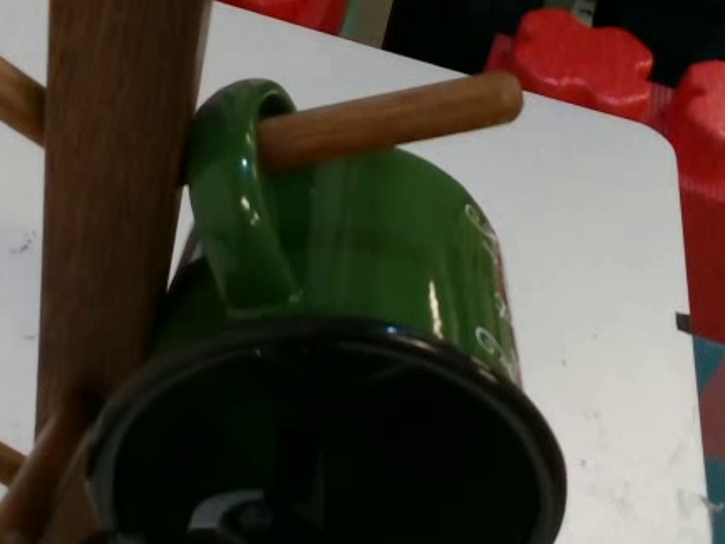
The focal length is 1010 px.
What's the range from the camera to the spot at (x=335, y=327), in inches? 6.7 in
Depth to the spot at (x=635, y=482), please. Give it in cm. 49.2 cm
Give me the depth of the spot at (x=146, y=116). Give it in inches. 6.6 in
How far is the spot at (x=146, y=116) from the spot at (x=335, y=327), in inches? 1.9 in
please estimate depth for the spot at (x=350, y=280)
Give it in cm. 18.0 cm
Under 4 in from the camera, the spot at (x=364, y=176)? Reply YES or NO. NO
